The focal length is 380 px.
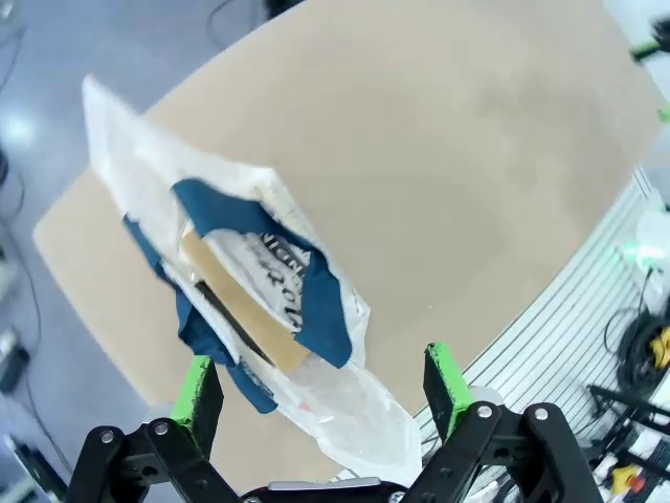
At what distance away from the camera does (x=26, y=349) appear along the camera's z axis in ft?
3.993

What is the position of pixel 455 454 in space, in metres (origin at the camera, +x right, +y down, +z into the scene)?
(0.028, 0.045, 0.083)

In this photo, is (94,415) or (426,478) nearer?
(426,478)

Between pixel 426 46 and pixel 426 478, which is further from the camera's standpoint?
pixel 426 46

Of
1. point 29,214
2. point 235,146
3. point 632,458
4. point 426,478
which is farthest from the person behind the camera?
point 29,214

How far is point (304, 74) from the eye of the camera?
509 millimetres

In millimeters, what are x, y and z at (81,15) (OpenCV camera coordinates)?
(-1300, -1266, 1233)

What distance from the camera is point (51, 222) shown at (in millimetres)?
469

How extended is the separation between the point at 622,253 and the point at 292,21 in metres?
0.881

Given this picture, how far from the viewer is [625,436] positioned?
71.9 centimetres

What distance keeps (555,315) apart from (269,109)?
2.298ft

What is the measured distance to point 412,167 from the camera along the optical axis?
0.531 metres

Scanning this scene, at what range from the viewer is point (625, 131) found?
1.898ft

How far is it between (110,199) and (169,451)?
1.706ft

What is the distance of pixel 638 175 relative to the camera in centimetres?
75.5

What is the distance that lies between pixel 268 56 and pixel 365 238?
0.314 metres

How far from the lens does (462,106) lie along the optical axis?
1.761 ft
